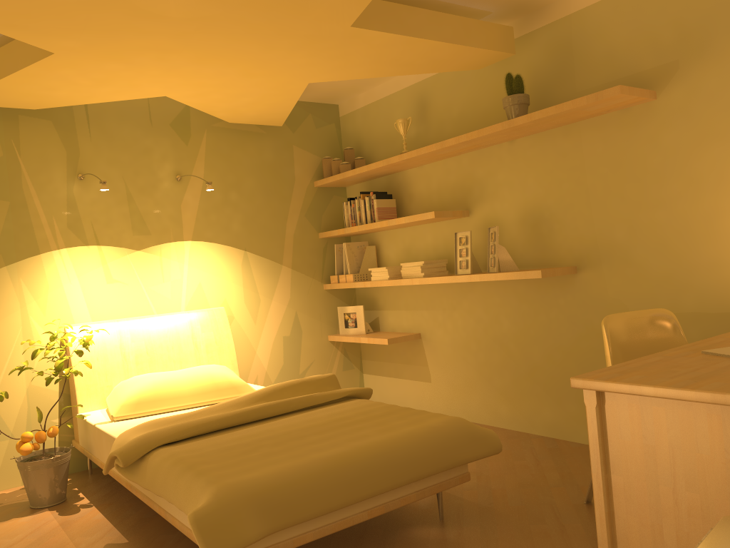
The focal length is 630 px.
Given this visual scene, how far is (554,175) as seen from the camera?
137 inches

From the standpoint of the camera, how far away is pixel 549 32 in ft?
11.3

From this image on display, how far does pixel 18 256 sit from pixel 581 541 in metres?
3.32

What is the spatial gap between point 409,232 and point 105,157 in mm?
2072

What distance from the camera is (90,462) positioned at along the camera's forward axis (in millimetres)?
3743

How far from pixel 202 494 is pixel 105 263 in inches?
93.9

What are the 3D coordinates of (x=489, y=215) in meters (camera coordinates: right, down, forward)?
(0.77, -0.36, 3.89)

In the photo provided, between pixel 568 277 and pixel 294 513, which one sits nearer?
pixel 294 513

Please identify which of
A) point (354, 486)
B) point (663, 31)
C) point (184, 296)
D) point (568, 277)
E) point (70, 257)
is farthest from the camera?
point (184, 296)

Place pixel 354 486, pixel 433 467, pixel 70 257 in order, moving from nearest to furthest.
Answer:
pixel 354 486, pixel 433 467, pixel 70 257

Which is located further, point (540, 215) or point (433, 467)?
point (540, 215)

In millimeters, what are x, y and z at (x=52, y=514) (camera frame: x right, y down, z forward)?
(-1544, 1185, 3123)

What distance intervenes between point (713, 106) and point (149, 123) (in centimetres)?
329

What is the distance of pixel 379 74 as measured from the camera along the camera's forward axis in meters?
3.58

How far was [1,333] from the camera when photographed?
11.9ft

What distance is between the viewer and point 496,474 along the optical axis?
310 centimetres

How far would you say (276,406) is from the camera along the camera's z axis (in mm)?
2887

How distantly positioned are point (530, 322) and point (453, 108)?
145 centimetres

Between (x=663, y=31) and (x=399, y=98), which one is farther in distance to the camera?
(x=399, y=98)

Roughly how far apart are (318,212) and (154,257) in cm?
133

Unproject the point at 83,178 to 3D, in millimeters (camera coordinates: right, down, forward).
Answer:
(-1746, -594, 3915)

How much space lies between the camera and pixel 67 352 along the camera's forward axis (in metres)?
3.75

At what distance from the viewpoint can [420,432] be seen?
2.43m
